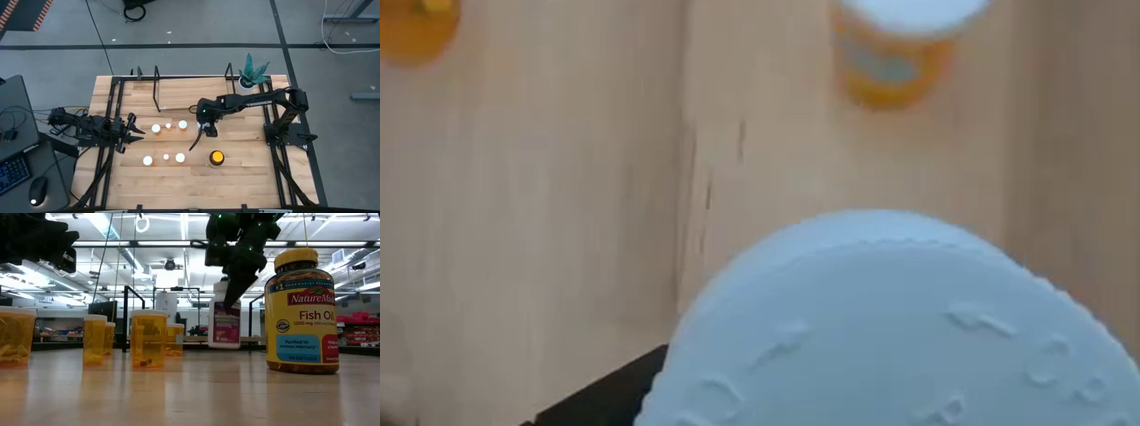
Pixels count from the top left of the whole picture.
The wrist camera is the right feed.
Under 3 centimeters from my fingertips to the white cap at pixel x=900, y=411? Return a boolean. false
